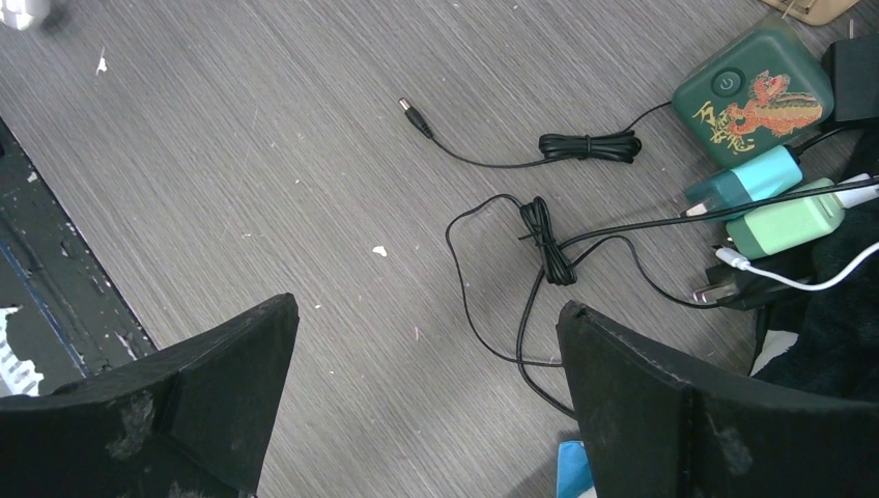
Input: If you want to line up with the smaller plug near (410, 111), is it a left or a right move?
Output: left
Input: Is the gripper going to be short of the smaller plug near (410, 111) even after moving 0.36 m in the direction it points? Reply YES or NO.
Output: NO
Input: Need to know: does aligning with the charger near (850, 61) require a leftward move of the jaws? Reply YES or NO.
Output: NO
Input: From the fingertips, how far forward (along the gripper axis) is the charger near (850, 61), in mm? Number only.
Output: 171
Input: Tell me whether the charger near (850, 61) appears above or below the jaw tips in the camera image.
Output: above
